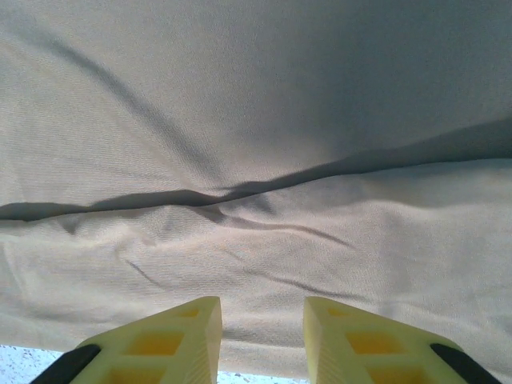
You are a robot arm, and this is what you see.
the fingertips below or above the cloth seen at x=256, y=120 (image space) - below
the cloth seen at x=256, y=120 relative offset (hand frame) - left by 0.2 cm, up by 4.4 cm, forward by 5.5 cm
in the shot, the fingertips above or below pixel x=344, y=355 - above
